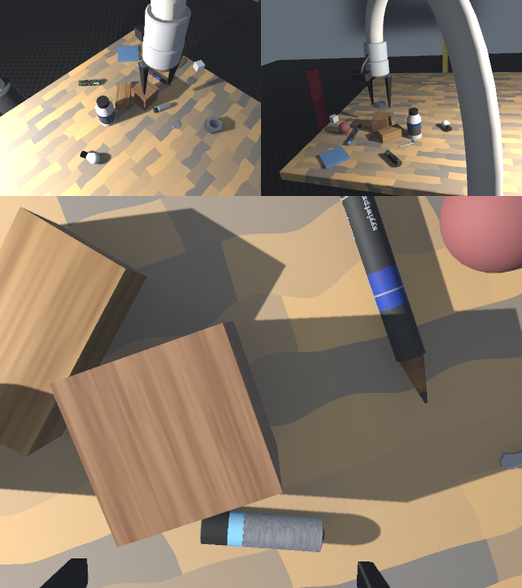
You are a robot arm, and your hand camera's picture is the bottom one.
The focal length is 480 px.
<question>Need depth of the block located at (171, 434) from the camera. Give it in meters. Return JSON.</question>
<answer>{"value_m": 0.145}</answer>
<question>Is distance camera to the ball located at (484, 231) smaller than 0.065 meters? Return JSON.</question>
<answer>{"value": false}</answer>
